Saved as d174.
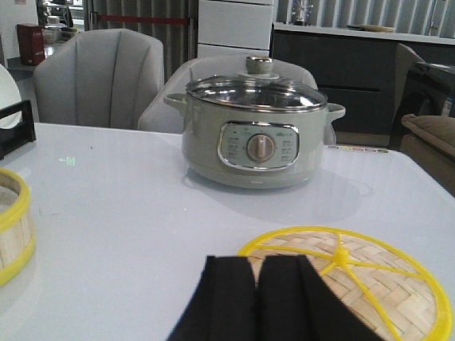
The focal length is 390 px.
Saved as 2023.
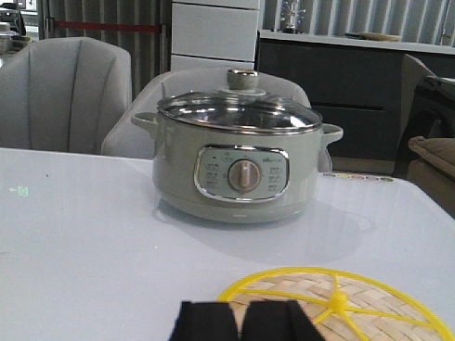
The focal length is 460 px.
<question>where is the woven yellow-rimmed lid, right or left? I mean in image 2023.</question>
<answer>Right.</answer>
